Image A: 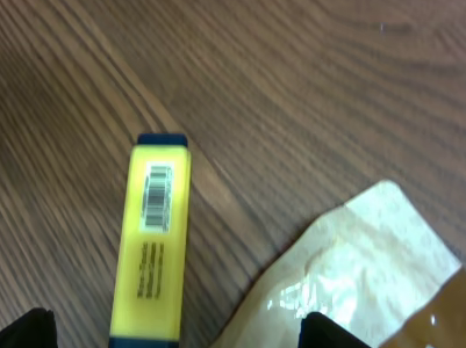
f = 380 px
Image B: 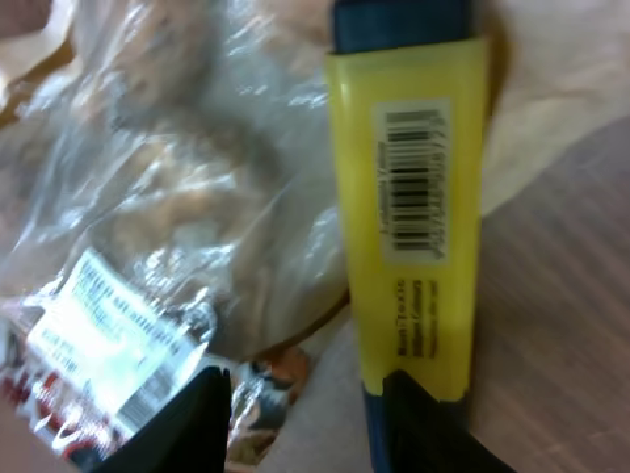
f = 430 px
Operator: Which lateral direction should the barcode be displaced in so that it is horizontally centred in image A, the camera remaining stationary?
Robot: Right.
